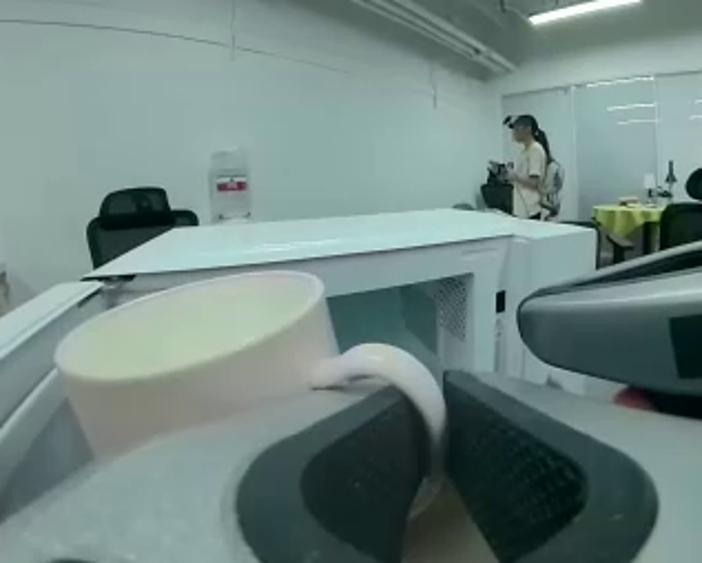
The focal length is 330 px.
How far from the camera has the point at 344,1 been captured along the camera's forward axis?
2.462 metres

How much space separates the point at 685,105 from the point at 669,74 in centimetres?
43.6

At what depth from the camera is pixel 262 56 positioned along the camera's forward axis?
2.201 metres

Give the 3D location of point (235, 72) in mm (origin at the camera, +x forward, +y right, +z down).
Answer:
(2124, -899, -1446)

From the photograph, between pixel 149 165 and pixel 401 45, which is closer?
pixel 149 165

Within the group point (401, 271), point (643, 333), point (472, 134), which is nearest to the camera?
point (643, 333)

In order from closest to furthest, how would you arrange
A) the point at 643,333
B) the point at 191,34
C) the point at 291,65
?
the point at 643,333, the point at 191,34, the point at 291,65

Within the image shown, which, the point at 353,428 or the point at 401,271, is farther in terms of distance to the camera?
the point at 401,271

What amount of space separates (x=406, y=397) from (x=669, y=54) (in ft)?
16.083

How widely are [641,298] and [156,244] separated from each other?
379mm

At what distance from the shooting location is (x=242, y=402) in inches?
3.51

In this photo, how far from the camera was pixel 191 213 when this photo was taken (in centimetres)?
148.2

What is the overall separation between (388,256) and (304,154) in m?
2.582

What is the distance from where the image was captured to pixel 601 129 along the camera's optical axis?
3.067 meters

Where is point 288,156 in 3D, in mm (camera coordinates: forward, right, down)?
(2526, -512, -955)

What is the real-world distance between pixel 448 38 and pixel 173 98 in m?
2.829

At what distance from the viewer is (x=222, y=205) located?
2.186 m

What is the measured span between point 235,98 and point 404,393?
260.5 cm

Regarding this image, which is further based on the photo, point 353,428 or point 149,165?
point 149,165

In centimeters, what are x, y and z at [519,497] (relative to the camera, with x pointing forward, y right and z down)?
(7.4, 3.9, 5.8)

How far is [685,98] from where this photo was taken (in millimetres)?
2213

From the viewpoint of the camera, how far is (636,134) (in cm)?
276.8

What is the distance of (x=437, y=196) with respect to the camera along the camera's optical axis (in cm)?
371.6
